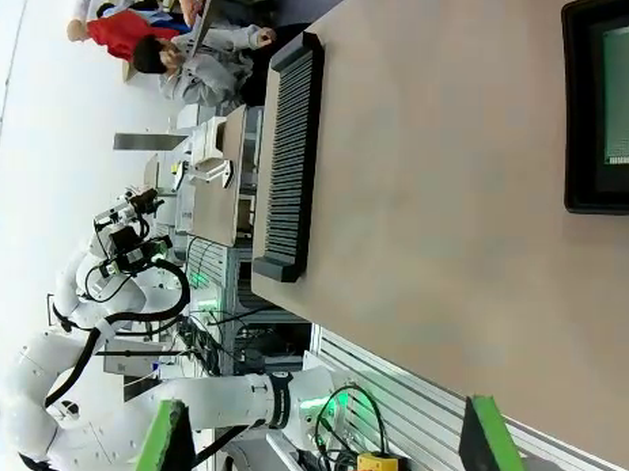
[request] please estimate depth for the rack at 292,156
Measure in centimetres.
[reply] 94.4 centimetres
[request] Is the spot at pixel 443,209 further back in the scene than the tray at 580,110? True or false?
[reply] True
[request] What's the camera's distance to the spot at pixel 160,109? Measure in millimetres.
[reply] 5169 millimetres
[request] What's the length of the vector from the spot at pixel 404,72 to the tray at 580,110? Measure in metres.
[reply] 0.333 metres
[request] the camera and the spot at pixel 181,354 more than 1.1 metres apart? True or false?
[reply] True
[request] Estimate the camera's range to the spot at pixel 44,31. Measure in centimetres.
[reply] 440.4 centimetres
